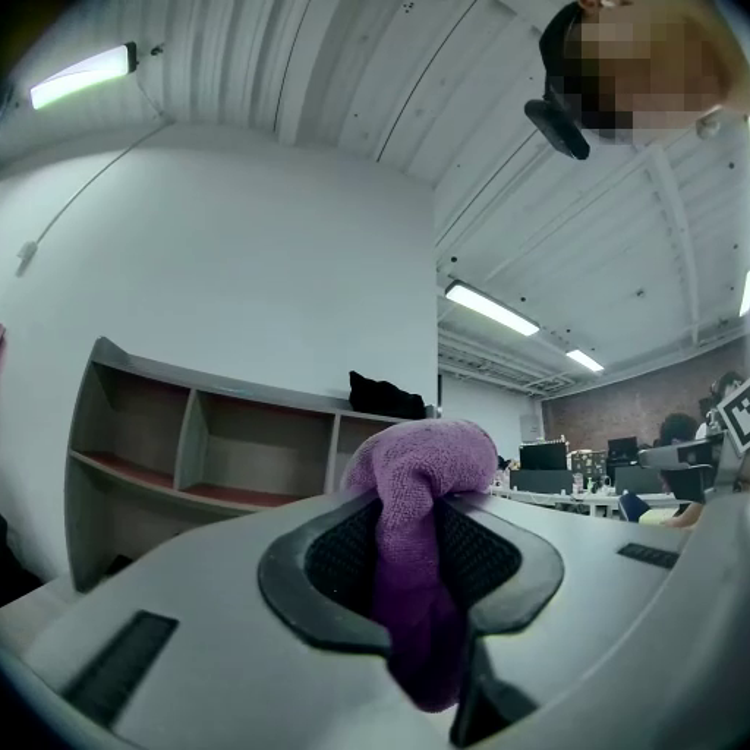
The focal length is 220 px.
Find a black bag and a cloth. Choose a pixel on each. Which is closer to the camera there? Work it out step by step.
Black bag: at (385, 394), depth ≈ 58.7 cm
Cloth: at (415, 548), depth ≈ 8.1 cm
Comparison: 8.1 < 58.7
Closer to the camera: cloth
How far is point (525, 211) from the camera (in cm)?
139.1
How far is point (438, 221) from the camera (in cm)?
159.2
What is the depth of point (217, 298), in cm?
51.6
